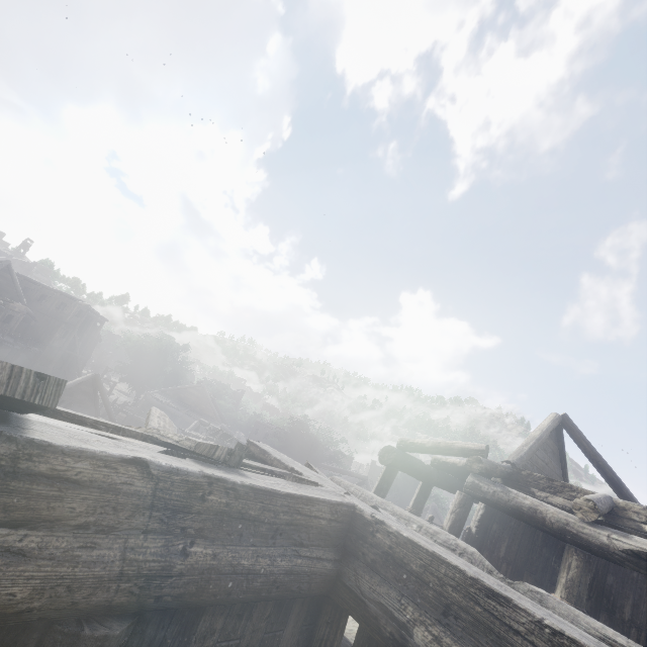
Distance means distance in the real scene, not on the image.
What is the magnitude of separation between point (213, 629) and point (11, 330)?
4178 cm

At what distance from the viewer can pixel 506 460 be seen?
9945 millimetres

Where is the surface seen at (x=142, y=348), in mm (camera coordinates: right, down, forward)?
(-26872, 3668, 47906)

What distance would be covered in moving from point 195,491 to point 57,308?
45.7m

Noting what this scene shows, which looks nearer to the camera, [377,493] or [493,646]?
[493,646]

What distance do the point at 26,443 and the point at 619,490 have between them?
17071mm

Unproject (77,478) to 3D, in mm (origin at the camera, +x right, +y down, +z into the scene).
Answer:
(-1271, 802, 1671)

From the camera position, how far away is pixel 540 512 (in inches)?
265

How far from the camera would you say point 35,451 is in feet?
5.10

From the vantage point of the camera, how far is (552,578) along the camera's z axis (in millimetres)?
7691

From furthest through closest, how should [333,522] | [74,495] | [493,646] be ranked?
[333,522] → [493,646] → [74,495]

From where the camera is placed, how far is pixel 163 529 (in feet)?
6.48

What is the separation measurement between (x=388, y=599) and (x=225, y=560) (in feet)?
4.80

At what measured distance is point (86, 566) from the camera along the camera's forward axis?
1656 mm

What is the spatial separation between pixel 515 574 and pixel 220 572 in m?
9.34

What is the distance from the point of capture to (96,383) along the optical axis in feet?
85.0

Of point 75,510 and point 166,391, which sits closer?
point 75,510

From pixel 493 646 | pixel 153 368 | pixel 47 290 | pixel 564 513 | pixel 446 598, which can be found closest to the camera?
pixel 493 646

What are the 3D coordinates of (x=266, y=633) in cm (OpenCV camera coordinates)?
(-47, 256, 267)

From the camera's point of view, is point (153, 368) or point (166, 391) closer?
point (166, 391)

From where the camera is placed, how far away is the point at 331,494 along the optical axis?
328cm

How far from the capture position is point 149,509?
1.91 metres

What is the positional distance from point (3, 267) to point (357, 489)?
42.6 m
